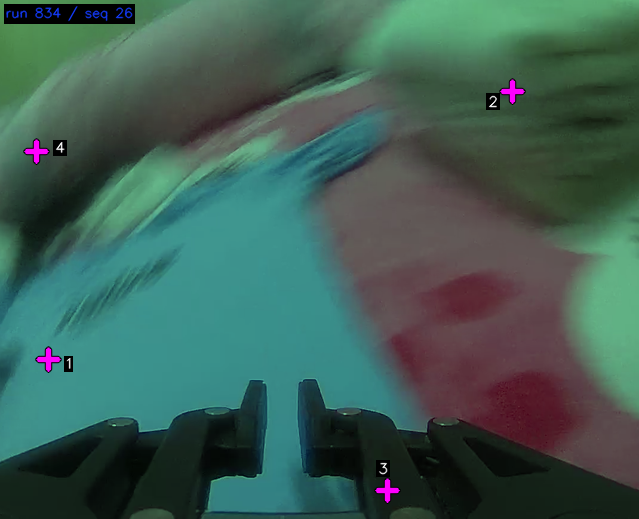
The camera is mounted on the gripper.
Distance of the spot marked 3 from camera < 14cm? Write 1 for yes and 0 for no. 1
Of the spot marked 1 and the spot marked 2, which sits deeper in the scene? the spot marked 1
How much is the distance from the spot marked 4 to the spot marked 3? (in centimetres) 93.7cm
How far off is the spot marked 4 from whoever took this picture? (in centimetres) 75.6cm
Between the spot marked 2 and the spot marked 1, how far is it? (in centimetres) 46.3cm
